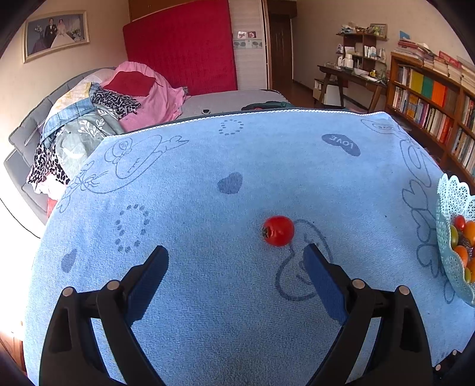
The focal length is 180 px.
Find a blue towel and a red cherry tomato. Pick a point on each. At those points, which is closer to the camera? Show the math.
Blue towel: at (208, 184), depth ≈ 22.3 cm
Red cherry tomato: at (278, 230), depth ≈ 15.3 cm
Compare the depths: 15.3 < 22.3
Answer: red cherry tomato
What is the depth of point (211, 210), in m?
0.20
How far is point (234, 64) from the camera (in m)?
2.35
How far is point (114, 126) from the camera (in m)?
0.74
